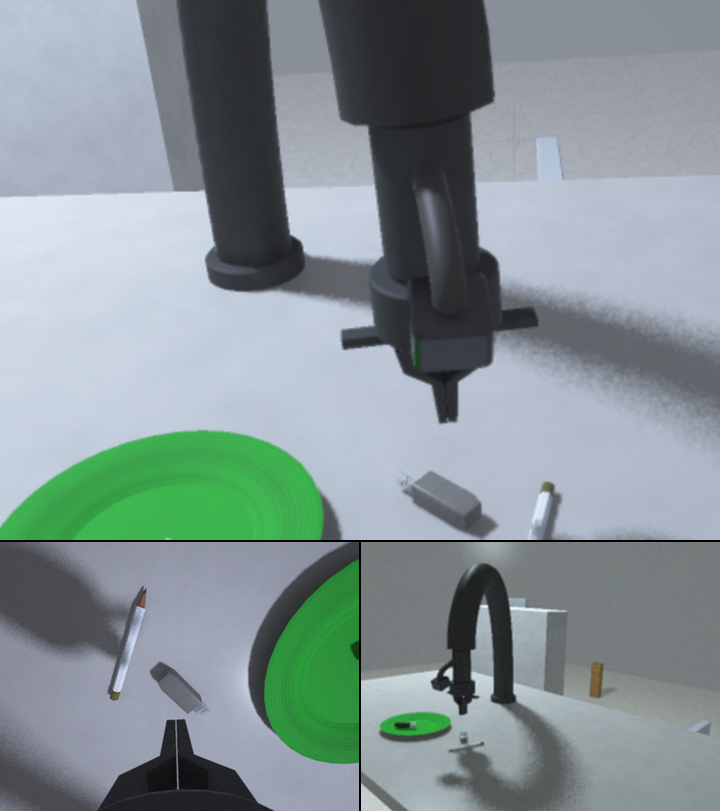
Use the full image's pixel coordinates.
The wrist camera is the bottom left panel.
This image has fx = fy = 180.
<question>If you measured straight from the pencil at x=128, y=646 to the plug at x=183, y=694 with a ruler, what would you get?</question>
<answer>Approximately 58 millimeters.</answer>
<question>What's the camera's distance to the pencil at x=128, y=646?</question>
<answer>Estimated at 142 millimeters.</answer>
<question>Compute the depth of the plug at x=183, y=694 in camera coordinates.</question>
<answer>It's about 150 millimeters away.</answer>
